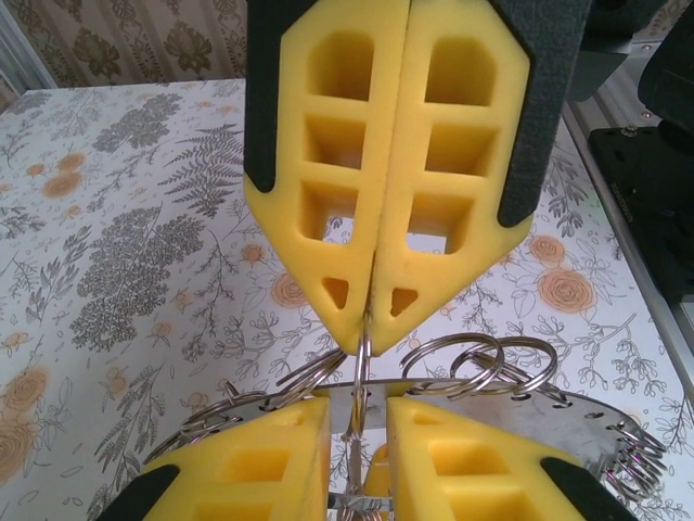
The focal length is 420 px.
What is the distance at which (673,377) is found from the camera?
0.262 meters

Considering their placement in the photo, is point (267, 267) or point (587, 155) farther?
point (587, 155)

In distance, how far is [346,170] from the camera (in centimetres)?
7.3

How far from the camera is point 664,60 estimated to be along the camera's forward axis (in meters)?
0.274

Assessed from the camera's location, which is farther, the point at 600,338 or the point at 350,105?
the point at 600,338

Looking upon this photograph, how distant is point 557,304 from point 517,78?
27.4 centimetres

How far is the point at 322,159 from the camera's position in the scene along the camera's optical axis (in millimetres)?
85

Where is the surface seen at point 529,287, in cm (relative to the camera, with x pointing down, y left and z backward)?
(1.9, -13.4, -31.4)

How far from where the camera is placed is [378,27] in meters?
0.066

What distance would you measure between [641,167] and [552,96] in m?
0.357

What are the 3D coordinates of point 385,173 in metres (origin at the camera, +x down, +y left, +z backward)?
(-0.015, -0.006, -0.071)

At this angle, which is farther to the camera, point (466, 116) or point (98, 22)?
point (98, 22)

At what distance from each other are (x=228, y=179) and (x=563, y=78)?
0.399m

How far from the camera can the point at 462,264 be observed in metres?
0.074

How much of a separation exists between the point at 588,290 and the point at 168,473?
318 millimetres

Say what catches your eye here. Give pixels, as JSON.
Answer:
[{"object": "thin steel split ring", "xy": [361, 357]}]

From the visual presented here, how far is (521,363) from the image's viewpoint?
0.277 metres

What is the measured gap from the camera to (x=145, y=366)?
299 mm
